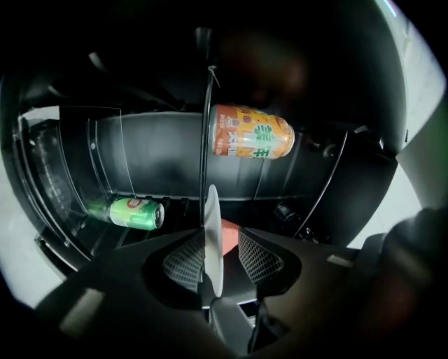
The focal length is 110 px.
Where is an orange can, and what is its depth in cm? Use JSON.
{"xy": [252, 132], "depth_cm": 10.6}
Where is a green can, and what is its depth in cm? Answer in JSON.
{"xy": [136, 214], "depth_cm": 16.6}
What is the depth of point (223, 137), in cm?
10.5
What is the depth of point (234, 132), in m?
0.104
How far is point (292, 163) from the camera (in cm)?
35.8
